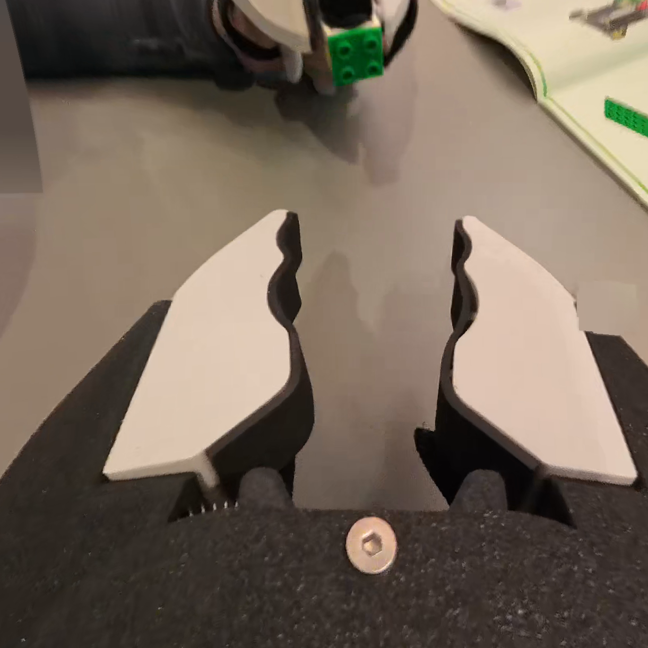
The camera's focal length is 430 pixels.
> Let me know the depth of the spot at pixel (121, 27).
About 262 mm.
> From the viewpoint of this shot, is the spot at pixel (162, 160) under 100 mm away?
No.
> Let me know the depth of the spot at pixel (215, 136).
About 263 mm.
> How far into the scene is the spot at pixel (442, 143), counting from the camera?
About 232 mm.
